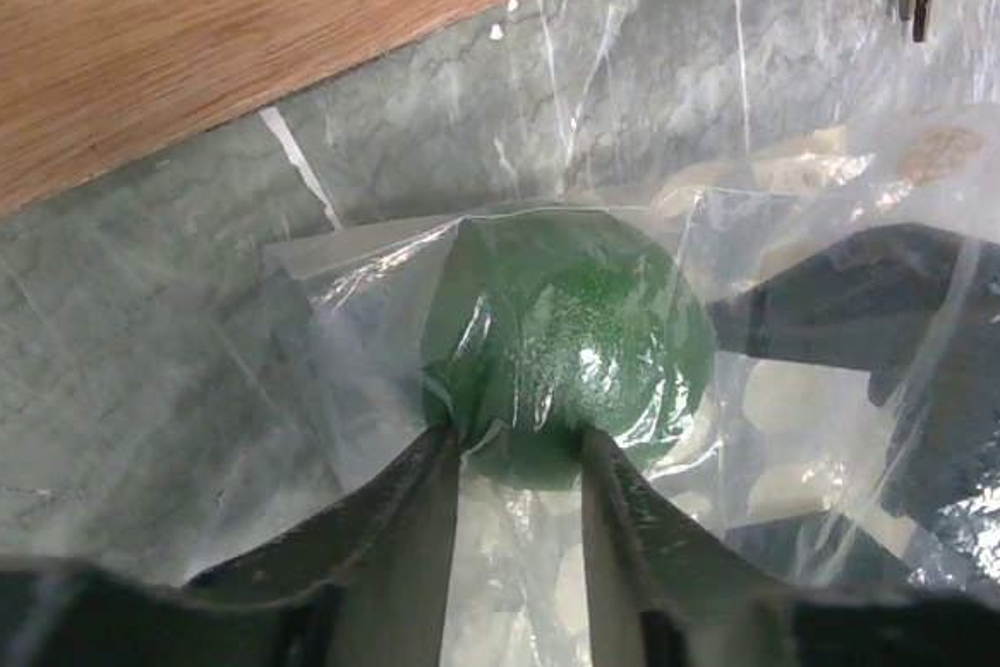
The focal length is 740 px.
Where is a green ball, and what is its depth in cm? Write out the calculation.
Location: (566, 333)
Edge pixels: (567, 210), (567, 487)
Apparent size = 487 - 210 = 277 px
Real size ≈ 6.0 cm
Depth = focal length × real size / apparent size = 740 × 6.0 / 277 = 16.0 cm
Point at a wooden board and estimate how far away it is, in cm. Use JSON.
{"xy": [36, 55], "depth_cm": 11.5}
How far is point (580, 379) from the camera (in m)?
0.148
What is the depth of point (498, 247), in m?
0.153
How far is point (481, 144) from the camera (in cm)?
19.6
